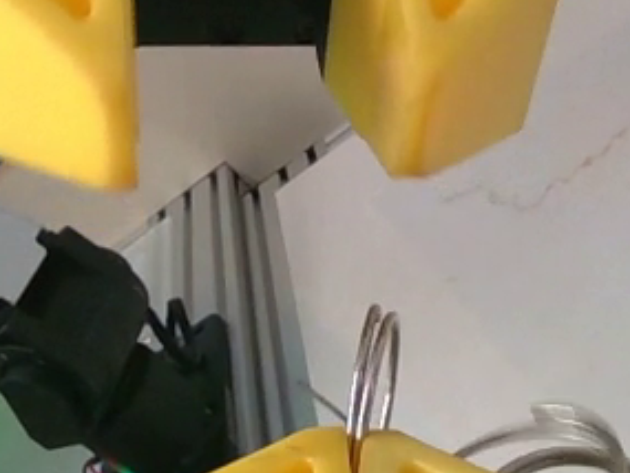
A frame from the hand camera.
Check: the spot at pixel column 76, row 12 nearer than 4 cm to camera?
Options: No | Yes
No
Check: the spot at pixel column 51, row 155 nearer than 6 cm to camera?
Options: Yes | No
No
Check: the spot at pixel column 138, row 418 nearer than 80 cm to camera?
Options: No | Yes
Yes
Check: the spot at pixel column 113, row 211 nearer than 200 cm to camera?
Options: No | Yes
Yes
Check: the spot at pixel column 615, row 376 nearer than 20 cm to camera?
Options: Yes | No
No
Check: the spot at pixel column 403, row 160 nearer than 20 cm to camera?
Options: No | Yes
Yes
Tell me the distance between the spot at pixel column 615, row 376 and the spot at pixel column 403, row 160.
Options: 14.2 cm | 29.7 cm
29.7 cm
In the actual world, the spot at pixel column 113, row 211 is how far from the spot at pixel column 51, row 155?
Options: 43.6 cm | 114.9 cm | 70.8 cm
70.8 cm
